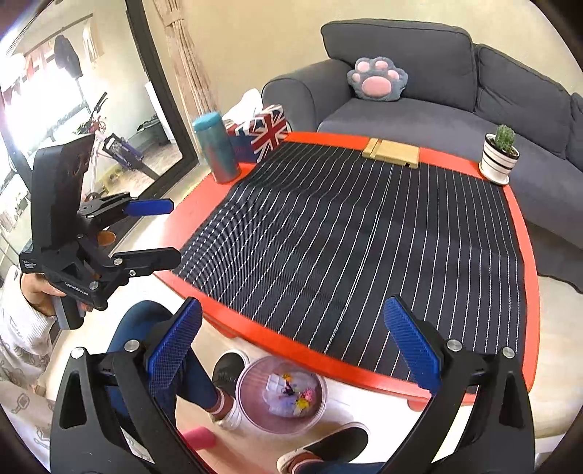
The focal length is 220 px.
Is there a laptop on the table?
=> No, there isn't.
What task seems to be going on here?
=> Someone seems to be using hand-held grippers to tidy up the table, perhaps putting rubbish in the container on the floor.
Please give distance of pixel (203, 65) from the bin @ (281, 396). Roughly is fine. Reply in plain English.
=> That's roughly 173 cm.
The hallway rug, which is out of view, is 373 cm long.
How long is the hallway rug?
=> The hallway rug is 373 cm long.
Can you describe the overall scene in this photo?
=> A low table with a red-orange border and a dark striped top stands in a living room, with a few items along its far edge. Behind it is a grey sofa with a paw-shaped cushion, and a round container holding some small items sits on the floor in front. A person at the left holds a black gripper device, and another gripper's jaws show at the bottom of the view.
